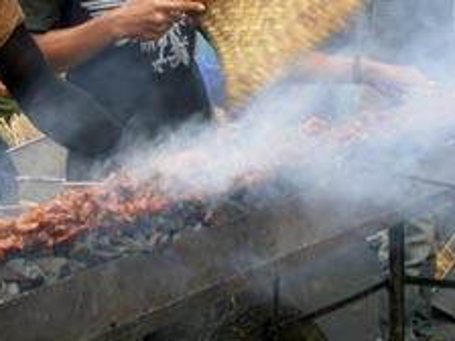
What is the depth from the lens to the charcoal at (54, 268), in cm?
216.6
